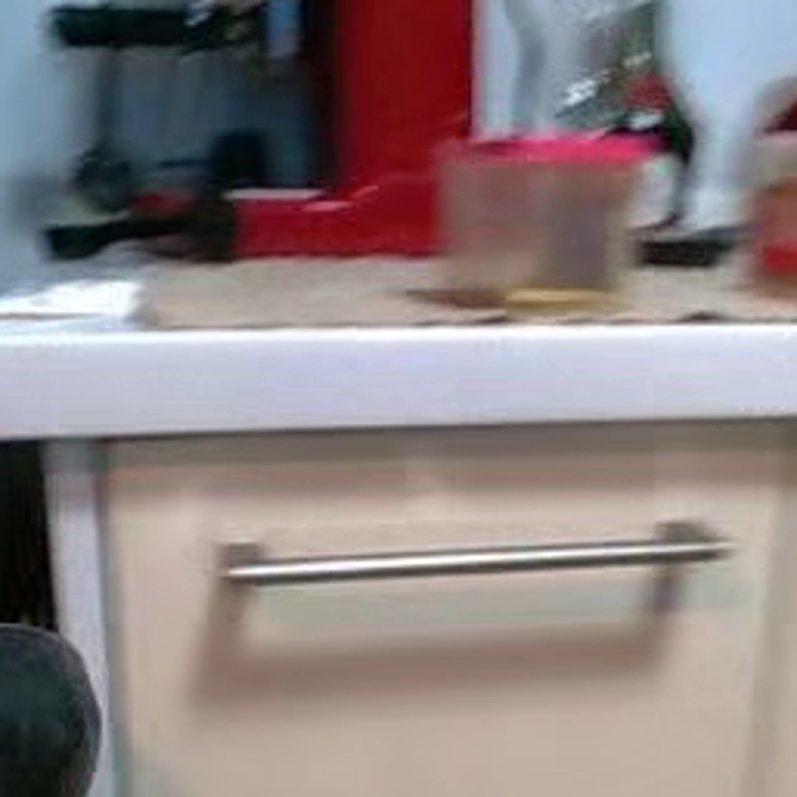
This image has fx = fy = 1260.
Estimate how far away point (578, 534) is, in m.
0.519
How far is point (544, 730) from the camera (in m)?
0.546
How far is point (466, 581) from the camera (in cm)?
51.6
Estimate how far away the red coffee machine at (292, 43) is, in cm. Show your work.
True size ≈ 26.7 cm
Edges: (63, 43), (472, 43)
Size in the image = 472 - 63 = 409 px
Depth = focal length × true size / size in the image = 1260 × 26.7 / 409 = 82.3 cm
